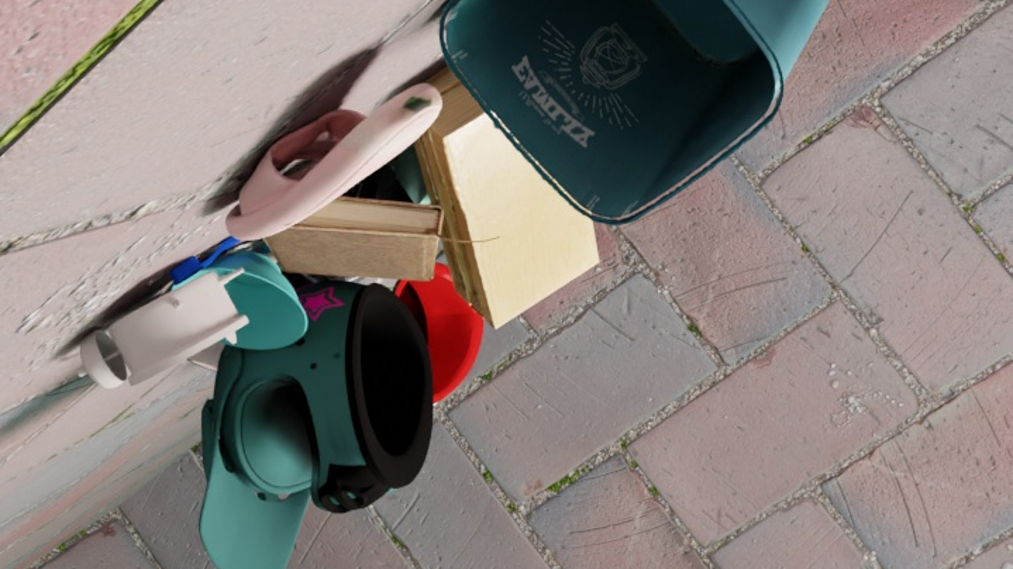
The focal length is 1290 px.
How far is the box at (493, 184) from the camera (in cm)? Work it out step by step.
Opposite edges: (429, 80), (599, 262)
True size across the view ≈ 21.8 cm
Apparent size = √((599 - 429)² + (262 - 80)²) = 249 px
Distance = focal length × true size / apparent size = 1290 × 21.8 / 249 = 112.9 cm
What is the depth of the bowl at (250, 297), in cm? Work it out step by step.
Opposite edges: (195, 257), (289, 346)
True size across the view ≈ 11.4 cm
Apparent size = √((289 - 195)² + (346 - 257)²) = 129 px
Distance = focal length × true size / apparent size = 1290 × 11.4 / 129 = 114.0 cm
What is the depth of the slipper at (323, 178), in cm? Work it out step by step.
Opposite edges: (226, 228), (437, 88)
True size across the view ≈ 17.8 cm
Apparent size = √((437 - 226)² + (228 - 88)²) = 253 px
Distance = focal length × true size / apparent size = 1290 × 17.8 / 253 = 90.8 cm
